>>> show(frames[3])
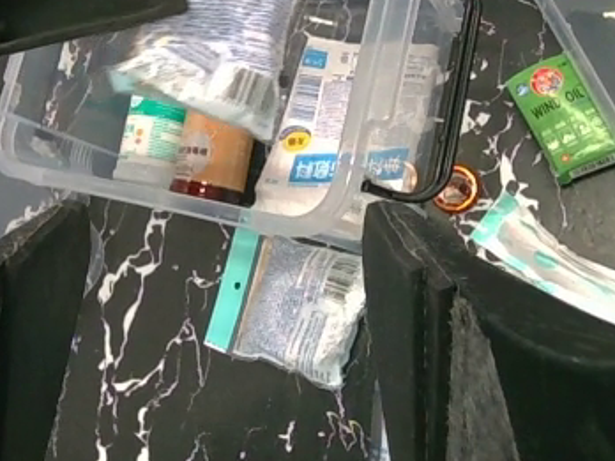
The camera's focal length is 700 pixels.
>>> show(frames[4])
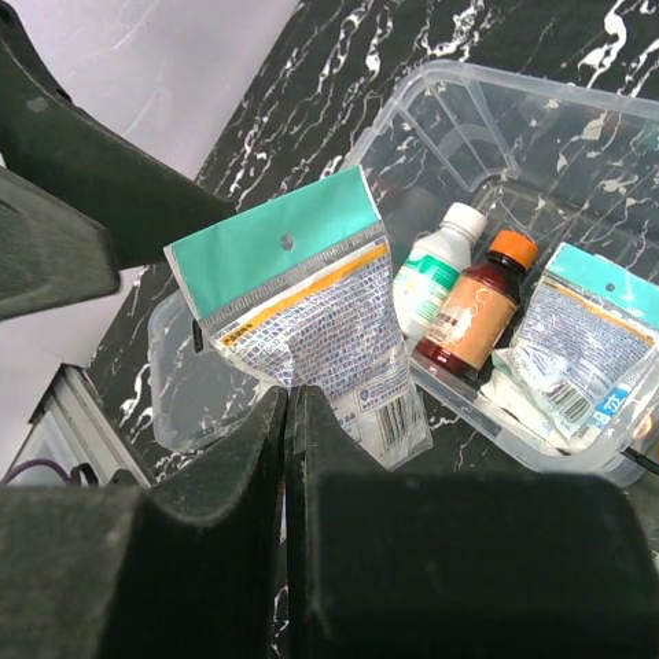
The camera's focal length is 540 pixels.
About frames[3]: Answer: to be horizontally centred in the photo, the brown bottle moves right.
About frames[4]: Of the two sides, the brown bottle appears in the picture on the right.
